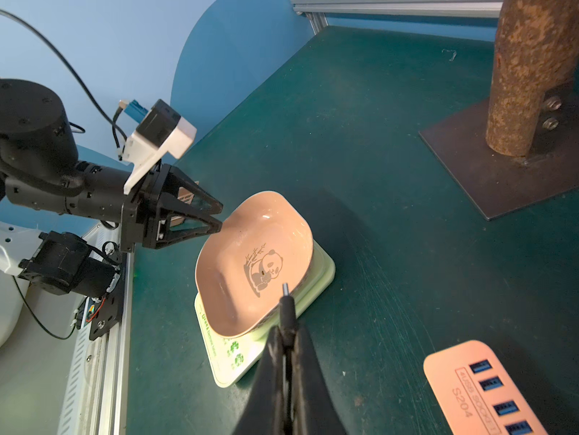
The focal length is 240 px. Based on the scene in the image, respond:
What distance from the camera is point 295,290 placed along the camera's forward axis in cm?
27.3

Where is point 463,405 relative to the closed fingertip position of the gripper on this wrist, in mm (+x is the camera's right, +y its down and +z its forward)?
(117, 74, 81)

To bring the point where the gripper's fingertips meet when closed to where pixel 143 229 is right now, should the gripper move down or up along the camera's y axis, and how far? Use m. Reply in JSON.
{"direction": "up", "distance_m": 0.035}

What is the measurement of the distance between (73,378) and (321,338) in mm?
462

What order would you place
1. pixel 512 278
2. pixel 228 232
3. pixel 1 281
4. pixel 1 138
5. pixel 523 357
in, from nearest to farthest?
pixel 1 138 < pixel 523 357 < pixel 512 278 < pixel 228 232 < pixel 1 281

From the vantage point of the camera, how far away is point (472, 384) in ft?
0.593

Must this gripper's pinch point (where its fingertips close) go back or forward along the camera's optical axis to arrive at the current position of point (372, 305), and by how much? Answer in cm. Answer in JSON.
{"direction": "forward", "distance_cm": 16.6}

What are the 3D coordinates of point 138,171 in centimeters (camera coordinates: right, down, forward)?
(-14.5, -4.2, 22.8)

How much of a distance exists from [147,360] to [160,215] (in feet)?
0.803

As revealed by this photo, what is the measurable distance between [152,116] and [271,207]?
0.164m

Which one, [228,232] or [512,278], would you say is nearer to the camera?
[512,278]

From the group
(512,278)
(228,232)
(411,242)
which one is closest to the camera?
(512,278)

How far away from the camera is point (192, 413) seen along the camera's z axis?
0.981ft

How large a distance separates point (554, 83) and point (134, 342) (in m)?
0.591

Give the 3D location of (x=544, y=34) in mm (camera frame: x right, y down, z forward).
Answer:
(186, -124, 175)

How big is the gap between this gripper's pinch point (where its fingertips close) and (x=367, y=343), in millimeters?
182

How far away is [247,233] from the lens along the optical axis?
1.128 ft

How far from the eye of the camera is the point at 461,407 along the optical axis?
0.583 ft

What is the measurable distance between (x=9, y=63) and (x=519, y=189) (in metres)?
0.893

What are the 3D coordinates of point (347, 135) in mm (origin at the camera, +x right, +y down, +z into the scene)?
(99, -132, 413)

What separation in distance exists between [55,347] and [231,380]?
0.470 metres

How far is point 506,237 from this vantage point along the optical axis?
238mm

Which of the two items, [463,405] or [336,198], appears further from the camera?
[336,198]

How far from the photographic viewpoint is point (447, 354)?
19.5cm

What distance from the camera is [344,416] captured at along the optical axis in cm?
23.0

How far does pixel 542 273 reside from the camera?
21.4 cm

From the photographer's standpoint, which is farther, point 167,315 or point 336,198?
point 167,315
